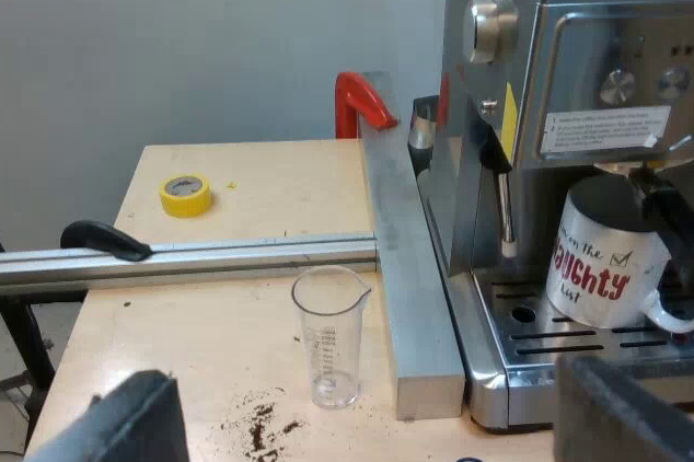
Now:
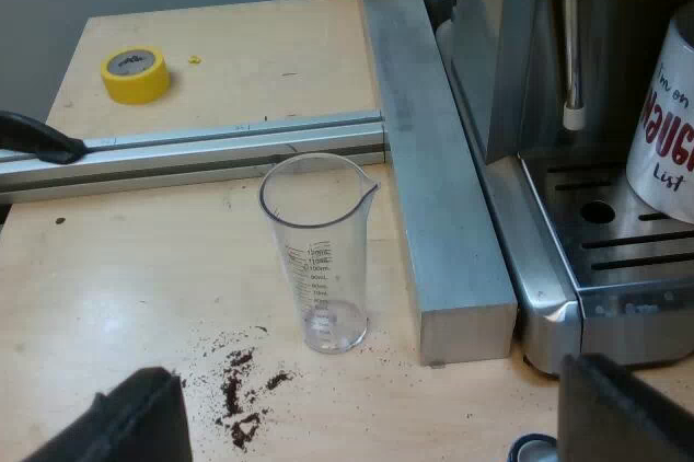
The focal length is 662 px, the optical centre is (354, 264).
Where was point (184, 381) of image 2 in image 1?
[222, 425]
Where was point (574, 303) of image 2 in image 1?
[503, 376]
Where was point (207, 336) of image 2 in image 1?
[239, 393]
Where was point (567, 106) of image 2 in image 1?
[504, 240]
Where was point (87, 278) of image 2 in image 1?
[147, 348]
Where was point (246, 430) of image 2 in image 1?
[268, 461]
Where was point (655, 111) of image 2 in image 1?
[559, 248]
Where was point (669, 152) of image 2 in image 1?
[569, 276]
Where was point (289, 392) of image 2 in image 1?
[300, 435]
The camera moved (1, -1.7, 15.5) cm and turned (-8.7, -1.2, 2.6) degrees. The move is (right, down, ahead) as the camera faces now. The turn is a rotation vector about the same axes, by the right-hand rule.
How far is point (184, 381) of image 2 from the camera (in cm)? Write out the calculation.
In image 1: (222, 425)
Lens distortion: small
With the camera's turn undone = (222, 425) rotated by (8.7, 1.2, -2.6) degrees = (244, 326)
Disparity in x = 244 - 184 = 60 px
Pixels from centre = 244 - 354 = -110 px
Depth = (focal length * move right - pixels from centre * move ahead) / disparity = (662 * 1 - (-110) * 15.5) / 60 = (662 - (-1705)) / 60 = 2367 / 60 = 39.5 cm
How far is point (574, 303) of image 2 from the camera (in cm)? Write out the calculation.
In image 1: (503, 376)
Lens distortion: small
With the camera's turn undone = (503, 376) rotated by (8.7, 1.2, -2.6) degrees = (518, 268)
Disparity in x = 518 - 574 = -56 px
Pixels from centre = 518 - 354 = 164 px
Depth = (focal length * move right - pixels from centre * move ahead) / disparity = (662 * 1 - 164 * 15.5) / (-56) = (662 - 2542) / (-56) = -1880 / (-56) = 33.6 cm
